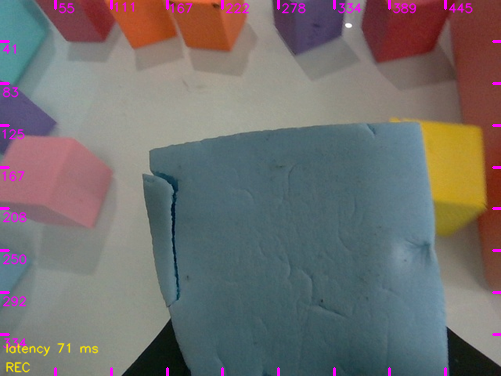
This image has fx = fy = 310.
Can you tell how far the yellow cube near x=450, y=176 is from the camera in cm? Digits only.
19.9

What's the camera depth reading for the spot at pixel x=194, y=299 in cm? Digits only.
6.5

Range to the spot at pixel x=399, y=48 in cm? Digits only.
31.5

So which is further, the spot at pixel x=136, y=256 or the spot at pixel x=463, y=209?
spot at pixel x=136, y=256

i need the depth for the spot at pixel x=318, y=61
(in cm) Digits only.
34.5

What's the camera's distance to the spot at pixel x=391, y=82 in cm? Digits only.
32.0

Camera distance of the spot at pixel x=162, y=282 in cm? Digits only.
6.6

